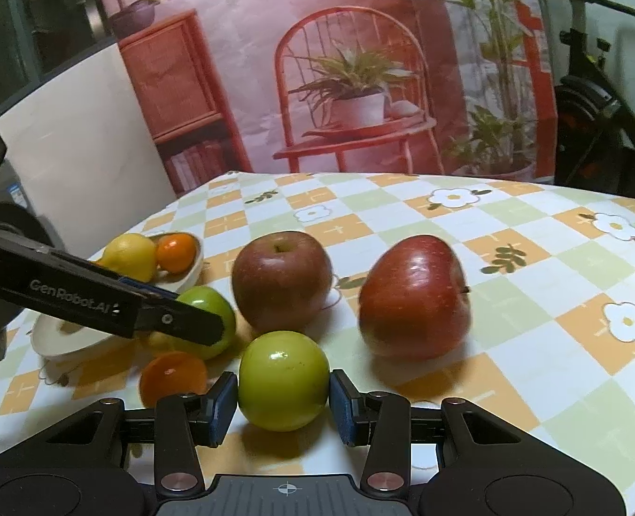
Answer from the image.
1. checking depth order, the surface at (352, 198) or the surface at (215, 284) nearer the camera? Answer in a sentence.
The closer one is the surface at (215, 284).
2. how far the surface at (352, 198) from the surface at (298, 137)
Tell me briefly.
Looks like 0.527 m.
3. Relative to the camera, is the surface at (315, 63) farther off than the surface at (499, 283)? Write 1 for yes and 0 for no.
1
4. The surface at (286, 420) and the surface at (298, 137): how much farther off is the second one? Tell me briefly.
Around 0.744 m deeper.
